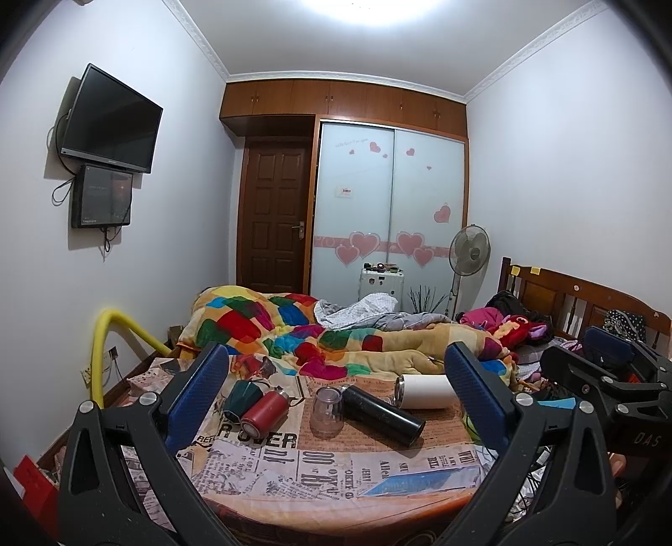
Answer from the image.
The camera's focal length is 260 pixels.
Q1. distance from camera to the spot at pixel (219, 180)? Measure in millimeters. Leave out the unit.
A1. 2490

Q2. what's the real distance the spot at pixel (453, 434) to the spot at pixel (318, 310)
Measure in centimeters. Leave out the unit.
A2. 96.2

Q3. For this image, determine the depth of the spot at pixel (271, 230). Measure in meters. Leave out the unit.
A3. 2.992

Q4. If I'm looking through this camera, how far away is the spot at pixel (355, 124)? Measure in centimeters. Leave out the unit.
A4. 222.2

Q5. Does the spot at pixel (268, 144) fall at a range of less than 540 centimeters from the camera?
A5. yes

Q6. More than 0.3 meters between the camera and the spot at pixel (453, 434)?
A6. yes

